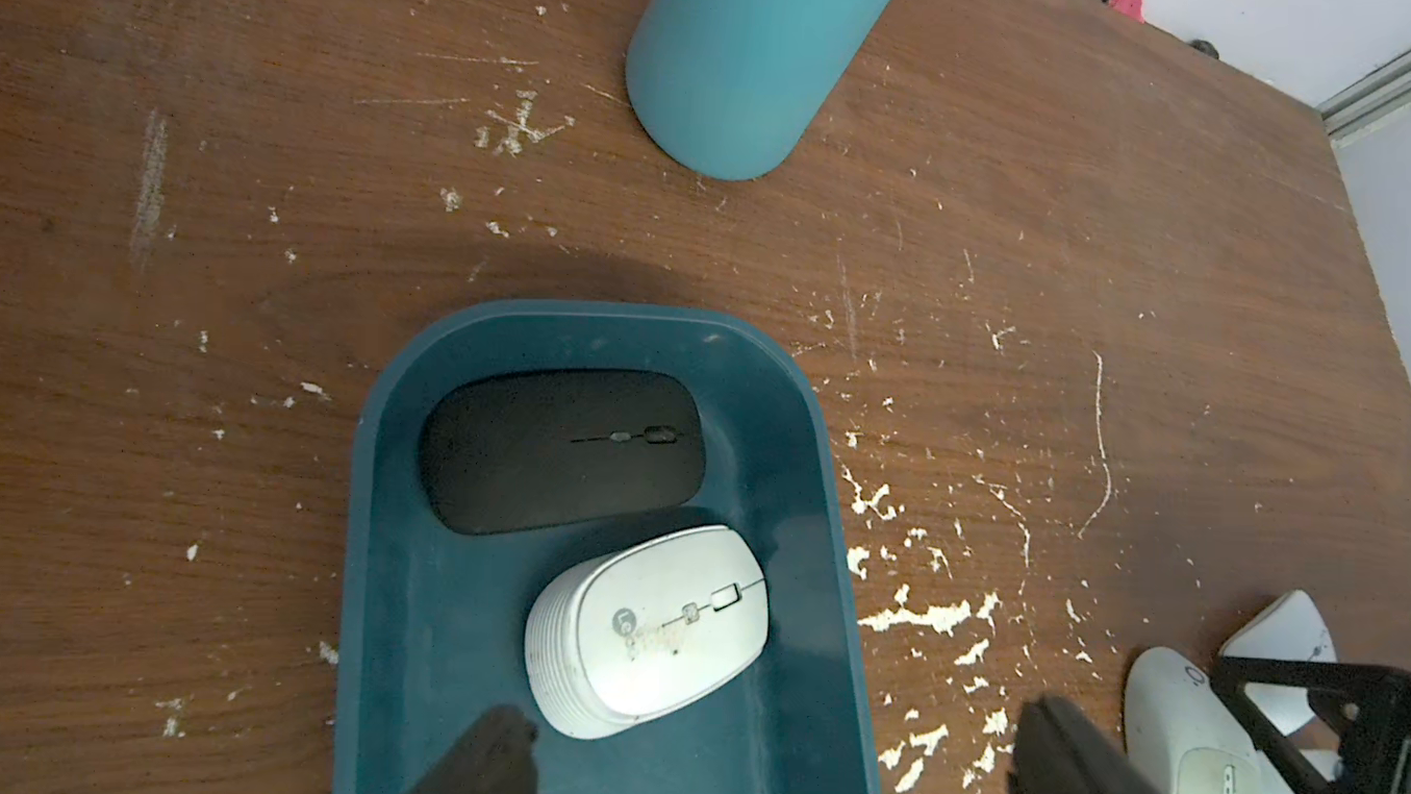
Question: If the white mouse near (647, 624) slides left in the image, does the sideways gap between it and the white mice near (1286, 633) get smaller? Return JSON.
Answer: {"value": "no"}

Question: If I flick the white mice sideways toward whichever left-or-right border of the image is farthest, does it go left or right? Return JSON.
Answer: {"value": "left"}

